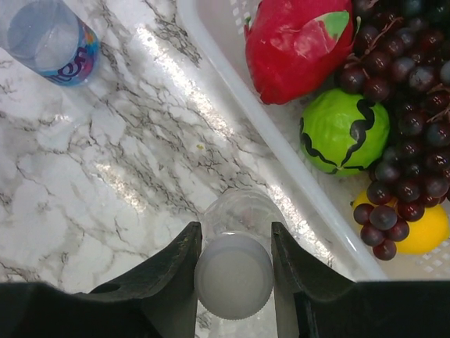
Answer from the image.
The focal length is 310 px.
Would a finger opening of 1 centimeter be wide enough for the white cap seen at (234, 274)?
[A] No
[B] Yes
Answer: A
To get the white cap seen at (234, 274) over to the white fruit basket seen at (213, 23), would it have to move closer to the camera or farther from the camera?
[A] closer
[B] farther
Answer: B
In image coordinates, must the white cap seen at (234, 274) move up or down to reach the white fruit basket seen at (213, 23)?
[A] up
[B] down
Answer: A
